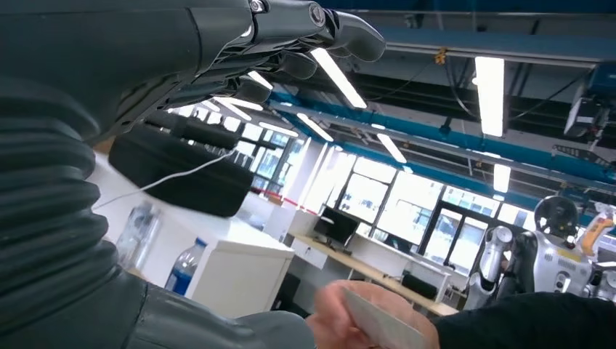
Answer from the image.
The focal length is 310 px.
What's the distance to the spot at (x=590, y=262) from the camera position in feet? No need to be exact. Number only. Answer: 5
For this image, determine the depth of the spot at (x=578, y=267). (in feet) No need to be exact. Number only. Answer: 5
